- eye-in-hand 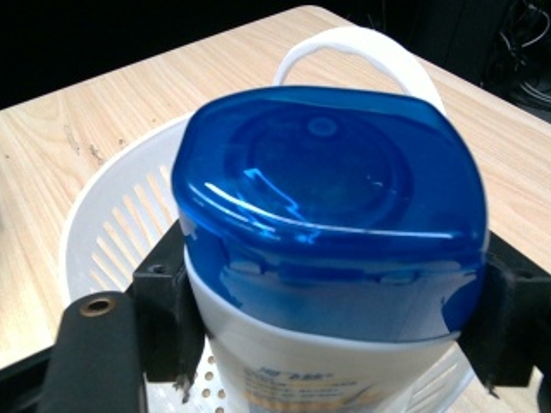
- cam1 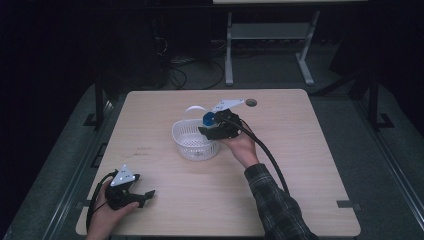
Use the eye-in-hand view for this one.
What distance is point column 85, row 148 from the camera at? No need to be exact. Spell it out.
Thirteen inches.
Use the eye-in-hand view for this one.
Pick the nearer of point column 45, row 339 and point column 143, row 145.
Point column 143, row 145.
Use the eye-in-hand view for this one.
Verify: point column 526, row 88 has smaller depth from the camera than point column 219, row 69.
No.
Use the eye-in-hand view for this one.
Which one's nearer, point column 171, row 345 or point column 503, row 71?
Point column 171, row 345.
